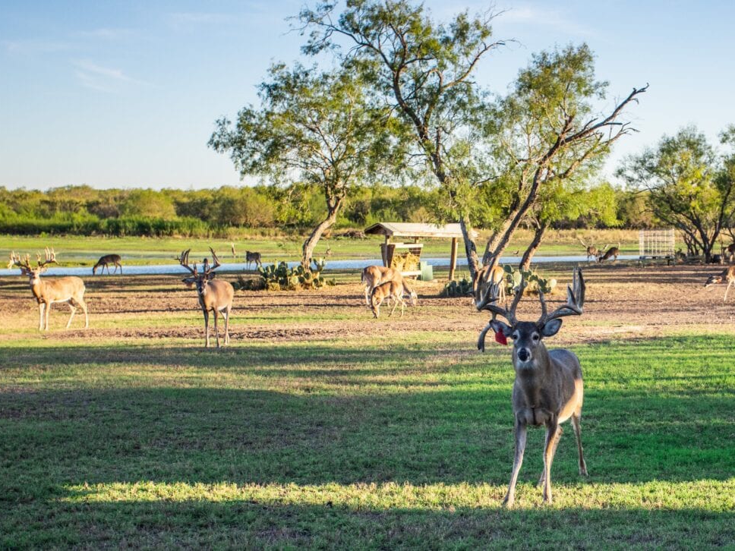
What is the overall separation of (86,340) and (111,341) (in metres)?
0.74

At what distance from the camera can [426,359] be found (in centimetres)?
1572

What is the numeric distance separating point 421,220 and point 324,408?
6456cm

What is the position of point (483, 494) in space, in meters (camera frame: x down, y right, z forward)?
(1.92, 1.01, 7.34)

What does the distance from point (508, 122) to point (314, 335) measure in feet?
48.1

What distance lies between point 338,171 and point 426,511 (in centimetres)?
3252

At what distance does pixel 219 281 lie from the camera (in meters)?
19.5

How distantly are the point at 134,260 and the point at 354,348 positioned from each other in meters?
44.3

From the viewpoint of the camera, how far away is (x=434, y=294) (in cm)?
3208

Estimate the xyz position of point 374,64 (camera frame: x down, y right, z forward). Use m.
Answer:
(-7.85, 0.27, 31.16)

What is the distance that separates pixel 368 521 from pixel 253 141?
110ft

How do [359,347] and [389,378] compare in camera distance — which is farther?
[359,347]

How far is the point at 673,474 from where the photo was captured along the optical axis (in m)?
7.90

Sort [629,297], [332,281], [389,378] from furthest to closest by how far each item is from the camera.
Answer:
[332,281] → [629,297] → [389,378]

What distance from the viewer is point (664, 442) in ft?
30.1

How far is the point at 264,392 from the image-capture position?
12445 millimetres

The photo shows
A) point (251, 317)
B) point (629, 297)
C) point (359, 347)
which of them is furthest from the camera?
point (629, 297)

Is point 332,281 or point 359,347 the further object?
point 332,281

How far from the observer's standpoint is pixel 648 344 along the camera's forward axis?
1687cm

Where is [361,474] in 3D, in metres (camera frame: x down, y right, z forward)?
(1.93, -0.05, 8.11)

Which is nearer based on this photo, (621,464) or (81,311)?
(621,464)

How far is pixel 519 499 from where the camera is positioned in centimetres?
714

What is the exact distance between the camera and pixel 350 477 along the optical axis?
26.2ft
